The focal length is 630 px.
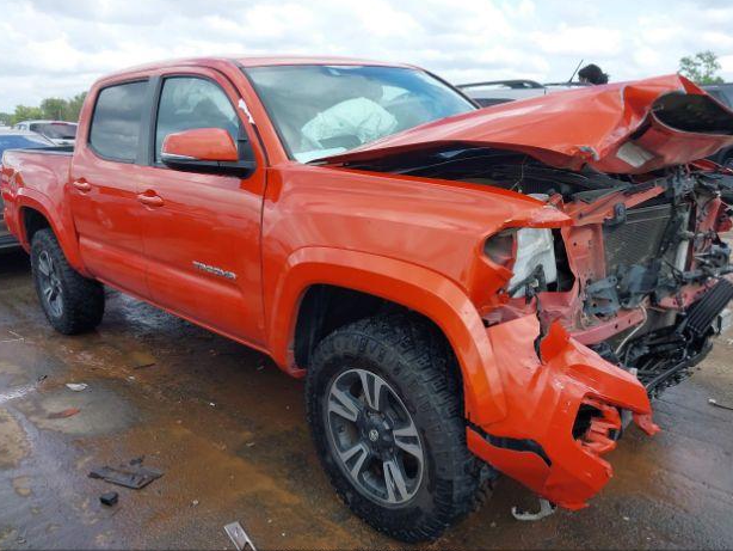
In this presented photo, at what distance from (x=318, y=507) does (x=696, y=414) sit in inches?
86.7

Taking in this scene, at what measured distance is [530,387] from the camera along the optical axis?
1922 mm

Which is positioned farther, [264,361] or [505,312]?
[264,361]

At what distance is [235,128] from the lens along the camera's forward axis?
10.2ft

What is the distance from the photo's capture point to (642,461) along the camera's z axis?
3.05 m

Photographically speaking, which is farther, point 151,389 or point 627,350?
point 151,389

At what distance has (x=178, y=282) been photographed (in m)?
3.39

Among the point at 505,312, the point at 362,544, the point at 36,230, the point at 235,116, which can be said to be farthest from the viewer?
the point at 36,230

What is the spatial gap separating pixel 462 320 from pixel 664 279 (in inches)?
47.0

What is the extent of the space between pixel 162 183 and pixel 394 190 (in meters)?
1.60

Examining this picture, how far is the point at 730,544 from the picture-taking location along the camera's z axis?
8.13 feet

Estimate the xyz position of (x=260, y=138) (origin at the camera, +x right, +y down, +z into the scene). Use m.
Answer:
(-0.48, -0.62, 2.87)

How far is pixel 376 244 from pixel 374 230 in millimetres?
55

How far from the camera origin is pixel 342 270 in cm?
236

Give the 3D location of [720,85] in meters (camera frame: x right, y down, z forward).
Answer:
(5.33, -2.86, 9.48)

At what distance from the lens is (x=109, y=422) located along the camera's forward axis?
3.54 m

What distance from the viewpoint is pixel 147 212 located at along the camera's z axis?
3479mm

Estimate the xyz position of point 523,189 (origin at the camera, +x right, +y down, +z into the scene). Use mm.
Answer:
(617, -338, 2481)

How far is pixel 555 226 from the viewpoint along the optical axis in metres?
1.99

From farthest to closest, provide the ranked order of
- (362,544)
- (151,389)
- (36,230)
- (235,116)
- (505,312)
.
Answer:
(36,230)
(151,389)
(235,116)
(362,544)
(505,312)

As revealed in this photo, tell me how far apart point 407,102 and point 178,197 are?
4.47 feet

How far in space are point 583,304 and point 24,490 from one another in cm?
259

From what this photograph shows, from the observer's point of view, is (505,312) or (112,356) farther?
(112,356)
